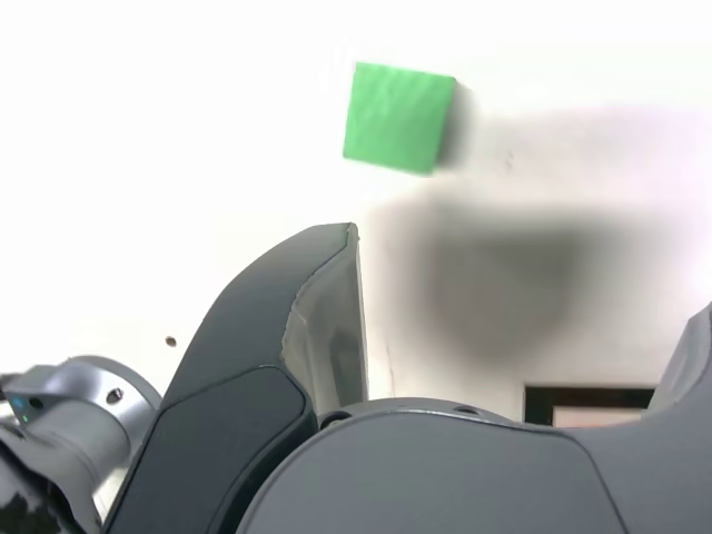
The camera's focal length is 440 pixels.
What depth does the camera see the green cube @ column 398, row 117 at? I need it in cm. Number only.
17.3
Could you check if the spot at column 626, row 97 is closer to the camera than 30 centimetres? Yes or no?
Yes.
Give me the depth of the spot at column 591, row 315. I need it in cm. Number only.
23.3
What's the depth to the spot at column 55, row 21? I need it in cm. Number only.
22.7
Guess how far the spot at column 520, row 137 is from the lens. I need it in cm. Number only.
20.4
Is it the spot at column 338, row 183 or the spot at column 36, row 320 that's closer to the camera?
spot at column 338, row 183
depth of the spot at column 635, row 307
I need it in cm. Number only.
22.6
